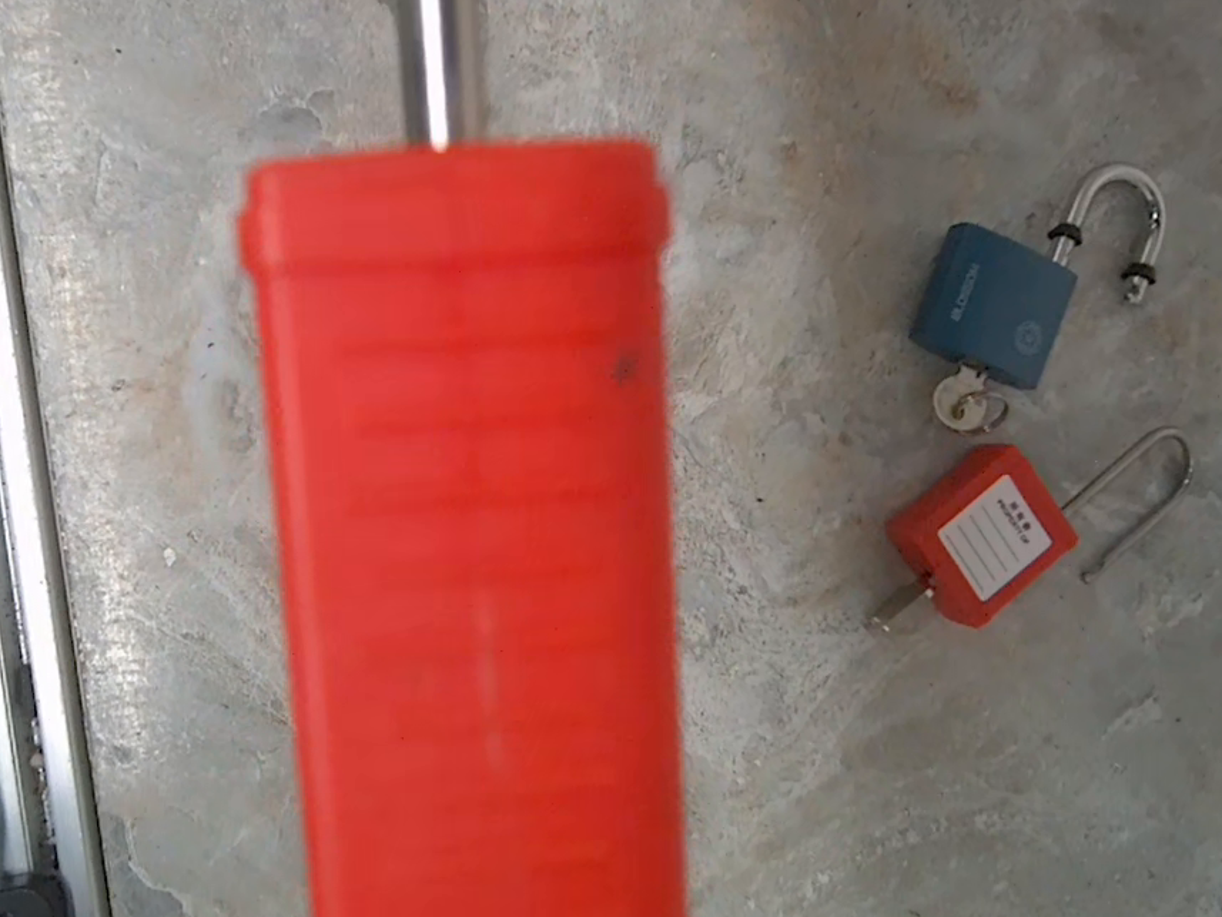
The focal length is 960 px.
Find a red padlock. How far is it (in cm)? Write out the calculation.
Location: (986, 534)
Edges: (989, 445), (1046, 571)
Size in pixels = sqrt((1046 - 989)^2 + (571 - 445)^2) = 138 px
Physical size ≈ 4.3 cm
Distance from the camera = focal length * physical size / size in pixels = 960 * 4.3 / 138 = 29.9 cm
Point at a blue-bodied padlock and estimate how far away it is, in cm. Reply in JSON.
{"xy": [995, 295], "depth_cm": 31.9}
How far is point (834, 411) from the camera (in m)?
0.333
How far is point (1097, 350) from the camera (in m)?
0.339
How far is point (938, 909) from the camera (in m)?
0.341
